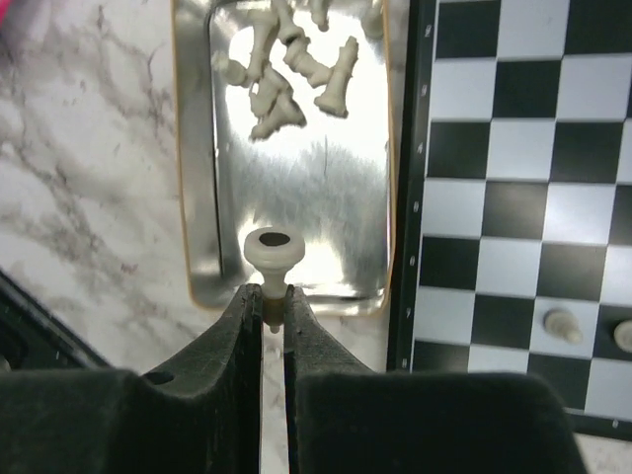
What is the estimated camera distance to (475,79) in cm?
23.6

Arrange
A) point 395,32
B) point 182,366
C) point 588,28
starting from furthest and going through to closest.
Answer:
point 395,32 → point 588,28 → point 182,366

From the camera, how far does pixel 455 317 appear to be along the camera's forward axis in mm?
254

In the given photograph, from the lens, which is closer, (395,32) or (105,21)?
(395,32)

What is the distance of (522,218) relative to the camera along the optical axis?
24.0 centimetres

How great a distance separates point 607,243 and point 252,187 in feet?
0.673

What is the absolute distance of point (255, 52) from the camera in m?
0.260

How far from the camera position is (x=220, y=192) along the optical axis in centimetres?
28.6

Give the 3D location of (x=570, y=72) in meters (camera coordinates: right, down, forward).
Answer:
(0.131, -0.085, 0.227)

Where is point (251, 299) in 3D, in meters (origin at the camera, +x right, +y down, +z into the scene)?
(-0.019, 0.018, 0.124)

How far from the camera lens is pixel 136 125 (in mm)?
296

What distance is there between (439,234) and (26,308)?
32.6 centimetres

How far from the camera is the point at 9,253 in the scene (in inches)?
13.07

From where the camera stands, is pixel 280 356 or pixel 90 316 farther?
pixel 90 316

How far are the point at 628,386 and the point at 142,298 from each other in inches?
12.20

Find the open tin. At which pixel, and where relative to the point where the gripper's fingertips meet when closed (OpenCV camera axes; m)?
(304, 178), offset (0.007, -0.057, 0.126)

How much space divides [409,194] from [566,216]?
83 millimetres

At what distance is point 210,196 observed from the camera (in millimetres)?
281
